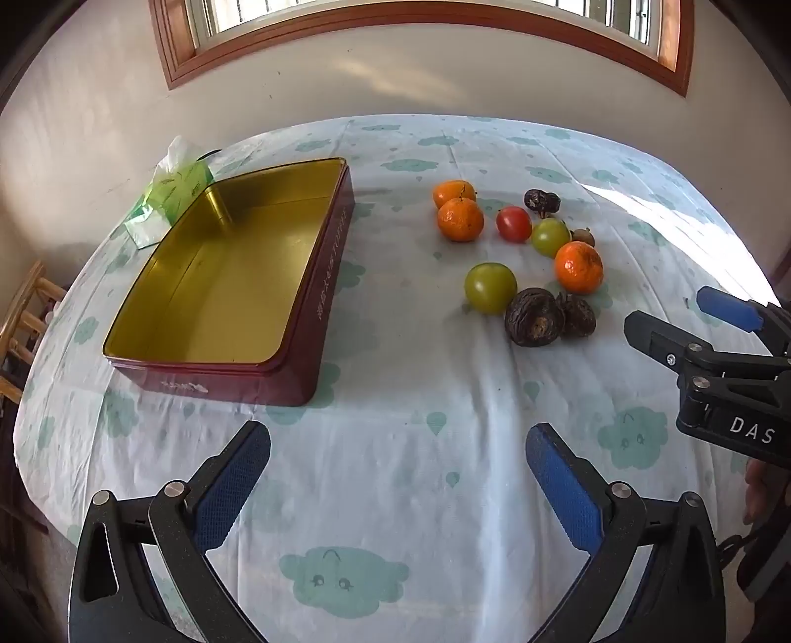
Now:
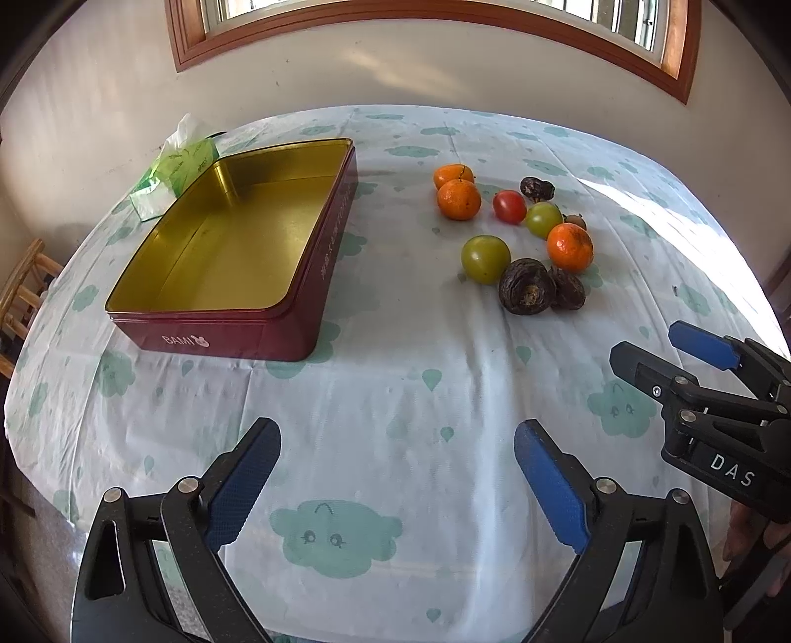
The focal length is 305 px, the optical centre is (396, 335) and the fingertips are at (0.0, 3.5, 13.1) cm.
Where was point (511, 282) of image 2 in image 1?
[518, 315]
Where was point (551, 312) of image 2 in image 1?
[560, 342]
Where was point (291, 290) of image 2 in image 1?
[284, 341]
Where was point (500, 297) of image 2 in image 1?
[506, 329]
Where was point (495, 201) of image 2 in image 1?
[499, 218]
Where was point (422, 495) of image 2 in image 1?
[427, 540]
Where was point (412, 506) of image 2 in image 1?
[417, 551]
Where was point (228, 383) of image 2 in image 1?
[230, 428]
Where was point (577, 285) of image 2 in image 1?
[587, 312]
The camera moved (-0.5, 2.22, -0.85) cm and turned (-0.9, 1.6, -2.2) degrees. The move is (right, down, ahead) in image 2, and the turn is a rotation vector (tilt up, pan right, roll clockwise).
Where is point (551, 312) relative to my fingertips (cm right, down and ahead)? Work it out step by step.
In image 1: (560, 342)
Lens distortion: too large to triangulate
Depth by eye ≈ 20.4 cm
Right of the camera ≈ 11.5 cm
Down from the camera ≈ -1.6 cm
Offset = (right, down, depth) − fingertips = (11.5, -1.6, 20.4) − (0.0, 3.5, 13.1) = (11.5, -5.1, 7.3) cm
Is that point where the fingertips would close? no
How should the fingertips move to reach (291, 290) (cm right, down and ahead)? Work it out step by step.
In image 1: (284, 341)
Lens distortion: small
With the camera's turn undone = (284, 341) rotated by (0.9, -1.6, 2.2) degrees = (274, 332)
Parallax in y = 332 − 290 = 42 px
Pixels from centre = 332 − 335 = -3 px
Depth = (focal length × move down − pixels from centre × move ahead) ÷ parallax = (305 × 2.22 − (-3) × (-0.85)) ÷ 42 = (677.1 − 2.55) ÷ 42 = 674.55 ÷ 42 = 16.1 cm
Right of the camera ≈ -5.8 cm
Down from the camera ≈ -2.5 cm
Offset = (right, down, depth) − fingertips = (-5.8, -2.5, 16.1) − (0.0, 3.5, 13.1) = (-5.8, -6.0, 3.0) cm
Is that point where the fingertips would close? no
